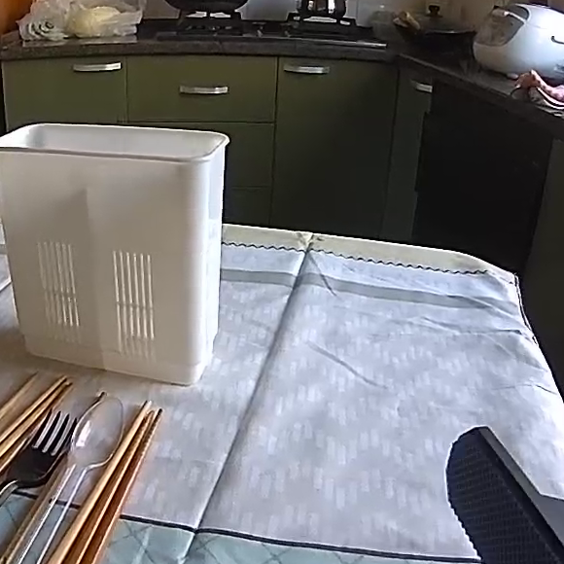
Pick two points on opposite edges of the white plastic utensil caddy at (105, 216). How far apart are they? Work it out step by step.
Actual size ≈ 16.7 cm
Edge pixels: (97, 367), (110, 125)
Size in pixels = √((110 - 97)² + (367 - 125)²) = 242 px
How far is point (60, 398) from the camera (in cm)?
38.7
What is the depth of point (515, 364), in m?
0.416
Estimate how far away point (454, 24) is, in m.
1.867
